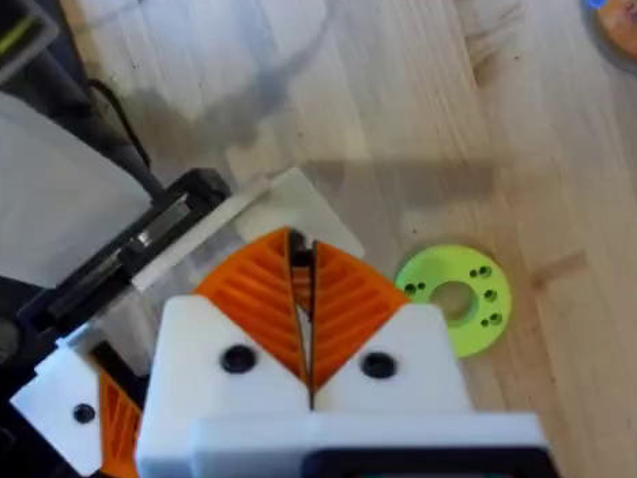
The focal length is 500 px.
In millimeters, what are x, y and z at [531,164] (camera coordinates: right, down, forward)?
(163, -57, 386)

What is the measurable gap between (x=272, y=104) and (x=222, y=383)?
0.964 ft

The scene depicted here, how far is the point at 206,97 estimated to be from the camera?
388 millimetres

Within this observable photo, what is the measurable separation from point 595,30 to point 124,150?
345 mm

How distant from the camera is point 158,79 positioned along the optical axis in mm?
387

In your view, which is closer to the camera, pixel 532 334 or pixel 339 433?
pixel 339 433

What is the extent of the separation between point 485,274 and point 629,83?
176mm

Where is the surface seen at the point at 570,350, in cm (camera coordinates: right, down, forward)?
(20.2, 8.9, 40.7)

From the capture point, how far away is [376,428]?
0.112 metres

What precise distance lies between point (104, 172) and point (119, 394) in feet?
0.375

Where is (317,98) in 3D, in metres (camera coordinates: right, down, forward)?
(-0.001, -0.109, 0.385)

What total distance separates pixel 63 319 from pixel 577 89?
1.231 ft

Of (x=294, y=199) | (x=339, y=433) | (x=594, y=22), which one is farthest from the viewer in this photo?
(x=594, y=22)

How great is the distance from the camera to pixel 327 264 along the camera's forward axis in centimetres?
17.8

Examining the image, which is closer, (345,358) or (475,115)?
(345,358)

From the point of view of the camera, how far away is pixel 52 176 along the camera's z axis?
0.166m

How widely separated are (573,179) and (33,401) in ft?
1.257

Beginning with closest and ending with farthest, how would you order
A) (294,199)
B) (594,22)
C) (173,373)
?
(173,373) < (294,199) < (594,22)

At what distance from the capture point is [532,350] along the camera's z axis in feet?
1.341

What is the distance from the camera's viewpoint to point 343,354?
147 millimetres

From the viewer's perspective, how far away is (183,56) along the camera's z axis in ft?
1.260

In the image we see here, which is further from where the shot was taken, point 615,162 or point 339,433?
point 615,162

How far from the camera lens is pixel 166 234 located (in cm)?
20.6
